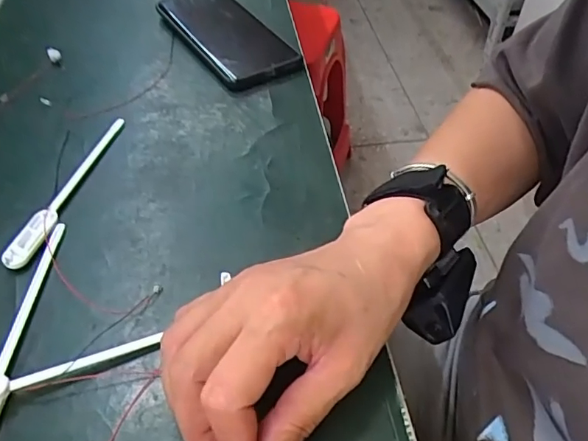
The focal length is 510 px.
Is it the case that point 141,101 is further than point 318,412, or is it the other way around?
point 141,101

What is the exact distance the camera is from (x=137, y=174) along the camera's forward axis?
0.36m

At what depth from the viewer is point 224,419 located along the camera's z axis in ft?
0.66

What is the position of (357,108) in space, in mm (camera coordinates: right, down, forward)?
(199, -352, 1565)

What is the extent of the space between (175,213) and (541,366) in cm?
24.0

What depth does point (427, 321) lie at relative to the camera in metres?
0.30

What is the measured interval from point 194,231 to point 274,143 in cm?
9.8

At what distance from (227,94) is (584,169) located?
0.27 meters

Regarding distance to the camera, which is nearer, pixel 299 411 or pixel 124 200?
pixel 299 411

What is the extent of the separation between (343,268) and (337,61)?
1.03 meters

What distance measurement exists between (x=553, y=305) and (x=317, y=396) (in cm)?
14.2

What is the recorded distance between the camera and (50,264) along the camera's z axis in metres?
0.29

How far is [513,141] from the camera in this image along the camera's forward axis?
340 millimetres

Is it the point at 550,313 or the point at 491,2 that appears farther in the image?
the point at 491,2

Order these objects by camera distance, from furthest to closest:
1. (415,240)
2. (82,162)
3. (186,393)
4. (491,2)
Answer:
(491,2) > (82,162) > (415,240) > (186,393)

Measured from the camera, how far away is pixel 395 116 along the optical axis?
5.092 feet

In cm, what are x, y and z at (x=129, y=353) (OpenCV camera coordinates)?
(-8.5, 6.9, 26.7)

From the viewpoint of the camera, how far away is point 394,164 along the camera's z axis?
144.9 centimetres

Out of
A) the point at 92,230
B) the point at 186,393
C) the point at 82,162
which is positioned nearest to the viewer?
the point at 186,393

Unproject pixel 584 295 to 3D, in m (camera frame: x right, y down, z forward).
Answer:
(0.147, 0.038, 0.252)

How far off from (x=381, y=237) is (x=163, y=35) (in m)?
0.34

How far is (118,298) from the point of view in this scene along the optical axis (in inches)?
11.58

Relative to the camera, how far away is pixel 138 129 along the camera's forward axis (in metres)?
0.39
